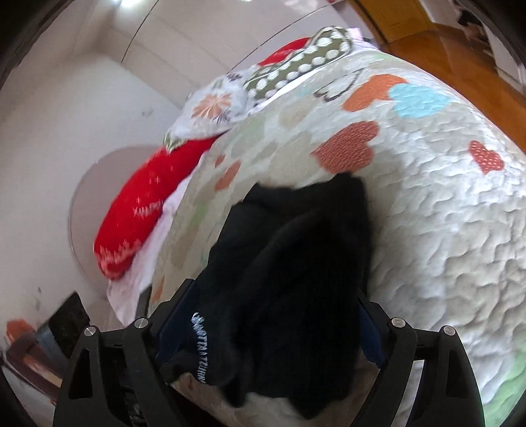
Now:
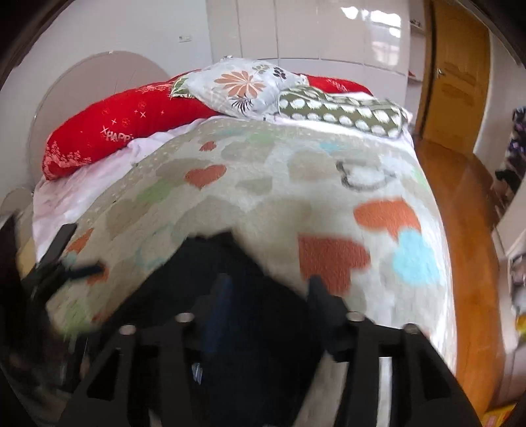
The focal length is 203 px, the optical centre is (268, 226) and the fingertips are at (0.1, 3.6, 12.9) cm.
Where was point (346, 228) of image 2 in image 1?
[344, 121]
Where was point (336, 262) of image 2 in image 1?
[350, 145]
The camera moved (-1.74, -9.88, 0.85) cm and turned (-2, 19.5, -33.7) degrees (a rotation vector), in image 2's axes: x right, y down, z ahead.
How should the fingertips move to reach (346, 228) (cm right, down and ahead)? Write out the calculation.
Same point in image 1: (344, 121)
Lens distortion: too large to triangulate
Depth ≈ 26.1 cm
Right of the camera ≈ 10.6 cm
Down from the camera ≈ 0.3 cm
Offset = (right, down, depth) − fingertips = (10.6, 0.3, 26.1) − (0.1, 3.6, 12.9) = (10.5, -3.3, 13.2) cm
Between the fingers? no
